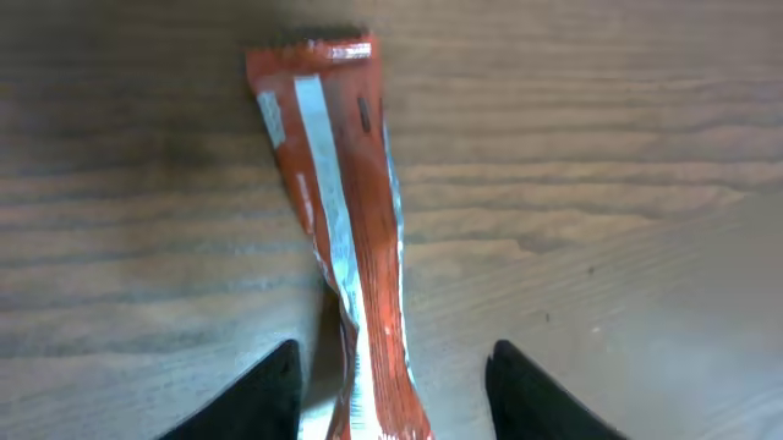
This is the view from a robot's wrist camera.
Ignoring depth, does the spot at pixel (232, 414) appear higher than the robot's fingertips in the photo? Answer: No.
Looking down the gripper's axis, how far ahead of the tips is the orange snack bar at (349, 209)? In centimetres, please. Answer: Roughly 6.4cm ahead of the tips.
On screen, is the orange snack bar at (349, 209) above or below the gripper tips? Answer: In the photo, the orange snack bar at (349, 209) is above the gripper tips.
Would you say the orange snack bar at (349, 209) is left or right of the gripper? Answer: Confirmed: left.
